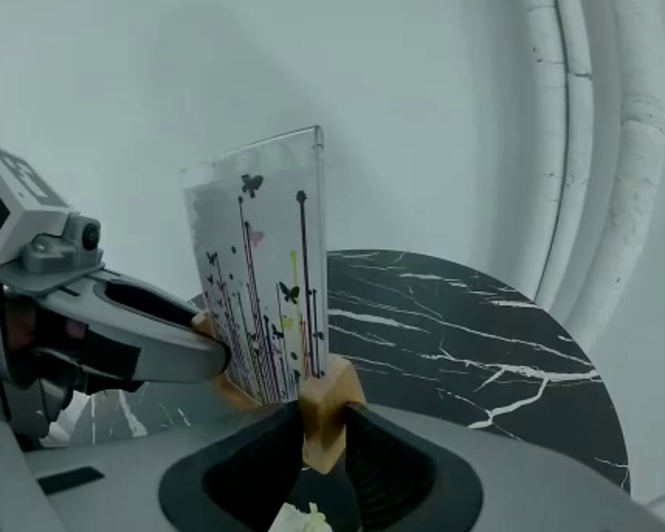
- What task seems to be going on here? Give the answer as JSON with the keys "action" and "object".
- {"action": "holding up with grippers", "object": "clear panel or container with butterfly and stem patterns"}
- what is distance of the round black marble table located at (450, 328) to the camera
Give it in centimetres. Answer in JSON.
- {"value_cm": 30.3}
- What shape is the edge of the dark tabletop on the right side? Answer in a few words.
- Curved, like a circle
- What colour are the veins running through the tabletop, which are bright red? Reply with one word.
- White
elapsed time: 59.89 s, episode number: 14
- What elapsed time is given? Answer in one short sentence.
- The elapsed time is 59.89 s.
- Please compare pixel (363, 93) and pixel (394, 176) and say which is nearer to the camera. Answer in JSON.
- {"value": "pixel (363, 93)"}
